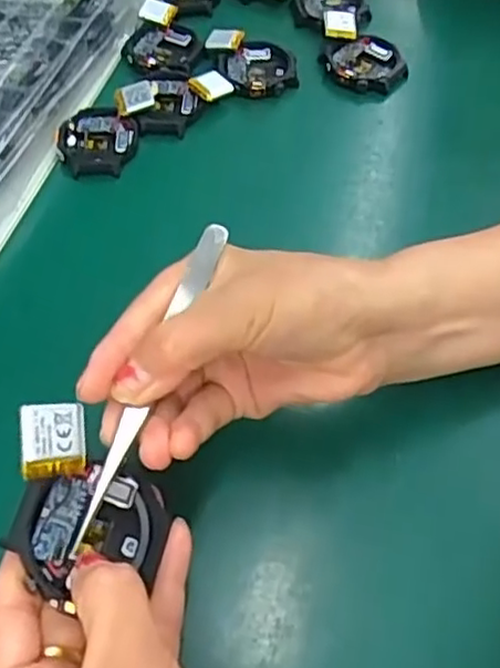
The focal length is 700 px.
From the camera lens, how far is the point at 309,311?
9.96 inches

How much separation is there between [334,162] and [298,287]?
0.197 meters

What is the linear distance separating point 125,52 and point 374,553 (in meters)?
0.347

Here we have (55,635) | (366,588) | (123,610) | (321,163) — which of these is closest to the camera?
(123,610)

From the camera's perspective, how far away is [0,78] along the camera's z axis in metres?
0.393

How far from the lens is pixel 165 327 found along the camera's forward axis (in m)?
0.246

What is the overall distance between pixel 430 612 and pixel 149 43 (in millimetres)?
374

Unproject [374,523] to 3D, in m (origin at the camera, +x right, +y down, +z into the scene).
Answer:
(0.055, 0.083, 0.327)

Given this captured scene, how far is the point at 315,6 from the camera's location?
0.484m

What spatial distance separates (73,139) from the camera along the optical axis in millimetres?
417

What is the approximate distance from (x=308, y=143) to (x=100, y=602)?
30.9 cm

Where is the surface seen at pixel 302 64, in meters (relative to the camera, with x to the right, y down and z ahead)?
(0.035, -0.180, 0.459)

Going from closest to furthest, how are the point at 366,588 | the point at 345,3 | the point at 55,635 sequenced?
the point at 55,635, the point at 366,588, the point at 345,3

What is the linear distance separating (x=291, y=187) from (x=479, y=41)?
22.9 cm

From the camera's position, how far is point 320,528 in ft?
1.074

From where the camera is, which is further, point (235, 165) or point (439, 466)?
point (235, 165)

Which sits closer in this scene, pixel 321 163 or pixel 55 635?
pixel 55 635

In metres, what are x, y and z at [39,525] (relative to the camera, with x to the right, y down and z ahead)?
(-0.069, 0.062, 0.236)

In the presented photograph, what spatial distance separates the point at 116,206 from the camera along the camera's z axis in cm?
41.4

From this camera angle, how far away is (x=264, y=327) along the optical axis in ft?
0.823

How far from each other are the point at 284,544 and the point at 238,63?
0.990ft

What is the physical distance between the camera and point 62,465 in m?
0.238
